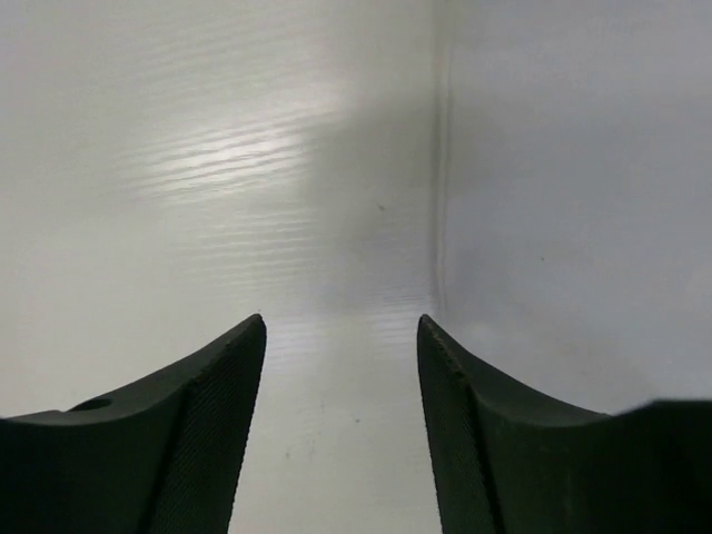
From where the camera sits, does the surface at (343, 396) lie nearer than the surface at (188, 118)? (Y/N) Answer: N
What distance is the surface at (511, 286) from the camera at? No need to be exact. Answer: 220 mm
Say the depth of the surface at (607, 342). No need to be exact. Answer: 229 mm
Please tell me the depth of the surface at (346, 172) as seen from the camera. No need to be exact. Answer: 204 mm
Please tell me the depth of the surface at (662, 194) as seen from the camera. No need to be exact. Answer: 200 mm
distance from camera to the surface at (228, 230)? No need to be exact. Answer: 216 mm
